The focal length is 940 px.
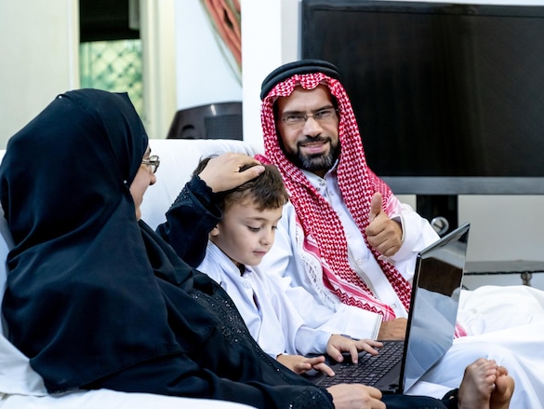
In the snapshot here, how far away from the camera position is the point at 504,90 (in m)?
4.29

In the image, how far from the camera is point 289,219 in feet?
9.32

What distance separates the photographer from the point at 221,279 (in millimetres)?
2226

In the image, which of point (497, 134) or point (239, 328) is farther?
point (497, 134)

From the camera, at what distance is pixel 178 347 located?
1603 millimetres

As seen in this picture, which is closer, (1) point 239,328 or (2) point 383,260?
(1) point 239,328

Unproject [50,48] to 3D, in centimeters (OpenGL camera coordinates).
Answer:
(-179, 125, -757)

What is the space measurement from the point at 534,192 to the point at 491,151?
0.91 feet

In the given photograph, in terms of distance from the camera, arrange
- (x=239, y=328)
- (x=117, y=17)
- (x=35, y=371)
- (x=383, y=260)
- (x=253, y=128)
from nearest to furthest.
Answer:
(x=35, y=371)
(x=239, y=328)
(x=383, y=260)
(x=253, y=128)
(x=117, y=17)

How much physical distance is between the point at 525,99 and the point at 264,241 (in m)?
2.44

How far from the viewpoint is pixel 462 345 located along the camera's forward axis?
93.6 inches

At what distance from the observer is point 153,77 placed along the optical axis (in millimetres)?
7336

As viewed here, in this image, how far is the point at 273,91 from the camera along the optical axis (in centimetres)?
306

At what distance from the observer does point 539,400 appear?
2.40 metres

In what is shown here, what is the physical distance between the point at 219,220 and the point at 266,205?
0.12 metres

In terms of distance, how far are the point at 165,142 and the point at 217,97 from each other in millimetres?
3882

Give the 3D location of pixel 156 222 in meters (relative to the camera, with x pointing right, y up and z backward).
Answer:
(-0.30, -0.05, -2.45)

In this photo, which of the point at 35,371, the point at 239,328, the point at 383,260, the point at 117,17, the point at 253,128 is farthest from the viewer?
the point at 117,17

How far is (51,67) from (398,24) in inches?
163

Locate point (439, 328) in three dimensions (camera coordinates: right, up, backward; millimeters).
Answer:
(392, -290, -2201)

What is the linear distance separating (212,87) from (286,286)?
4.09 m

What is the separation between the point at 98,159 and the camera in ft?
5.42

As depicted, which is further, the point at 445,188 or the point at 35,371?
the point at 445,188
